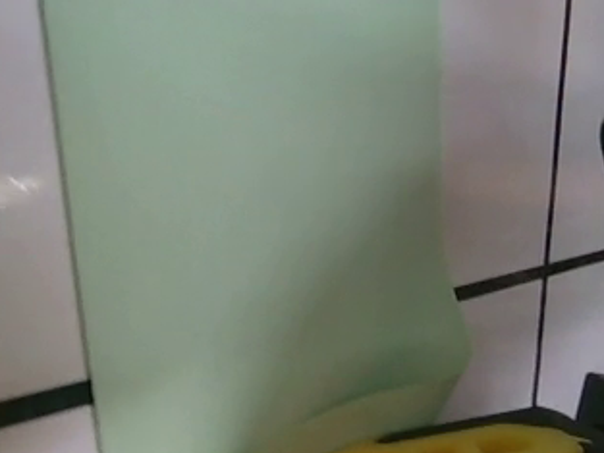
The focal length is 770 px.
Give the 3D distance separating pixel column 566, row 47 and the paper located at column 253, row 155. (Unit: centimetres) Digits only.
12.6
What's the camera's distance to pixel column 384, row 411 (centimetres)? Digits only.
16.5
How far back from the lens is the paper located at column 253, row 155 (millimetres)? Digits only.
129
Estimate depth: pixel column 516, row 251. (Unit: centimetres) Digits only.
20.8
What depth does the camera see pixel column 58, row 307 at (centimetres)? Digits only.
10.2
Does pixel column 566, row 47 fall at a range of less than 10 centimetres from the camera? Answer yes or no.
no
